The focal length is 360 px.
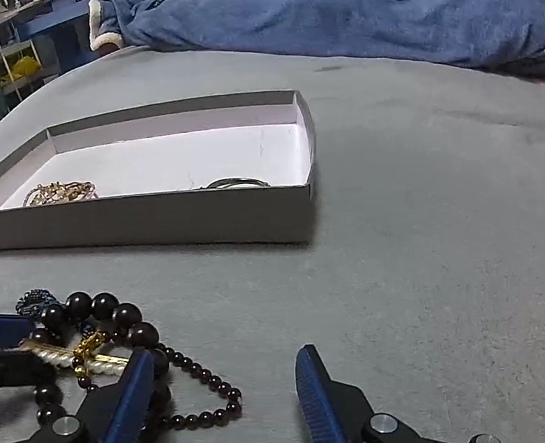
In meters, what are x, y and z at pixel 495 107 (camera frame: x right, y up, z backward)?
(0.336, 0.178, -0.450)

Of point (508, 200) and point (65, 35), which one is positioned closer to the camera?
point (508, 200)

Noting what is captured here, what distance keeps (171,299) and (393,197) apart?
0.164 meters

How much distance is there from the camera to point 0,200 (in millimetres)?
280

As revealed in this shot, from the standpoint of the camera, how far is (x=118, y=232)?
0.677 ft

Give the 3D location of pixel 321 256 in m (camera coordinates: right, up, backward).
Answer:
(0.027, -0.019, -0.198)

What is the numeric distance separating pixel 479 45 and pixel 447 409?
2.827ft

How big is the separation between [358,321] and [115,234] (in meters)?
0.149

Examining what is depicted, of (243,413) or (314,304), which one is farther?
(314,304)

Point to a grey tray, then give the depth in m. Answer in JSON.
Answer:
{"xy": [131, 229], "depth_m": 0.205}

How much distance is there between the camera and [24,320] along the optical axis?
0.146 meters

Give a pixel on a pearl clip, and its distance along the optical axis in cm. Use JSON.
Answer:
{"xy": [61, 355], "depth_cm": 13.5}

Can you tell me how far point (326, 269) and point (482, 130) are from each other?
0.312 meters

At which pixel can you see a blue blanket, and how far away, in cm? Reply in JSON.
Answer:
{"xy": [343, 10], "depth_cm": 80.4}

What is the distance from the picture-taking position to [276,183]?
26.1cm

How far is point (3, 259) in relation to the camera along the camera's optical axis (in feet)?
0.699

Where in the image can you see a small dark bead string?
(207, 419)

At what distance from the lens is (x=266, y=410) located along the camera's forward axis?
0.408 ft

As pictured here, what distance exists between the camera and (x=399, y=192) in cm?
25.1

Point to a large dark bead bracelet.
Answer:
(114, 311)

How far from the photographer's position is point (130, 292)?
7.14 inches

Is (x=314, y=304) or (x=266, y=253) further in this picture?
(x=266, y=253)
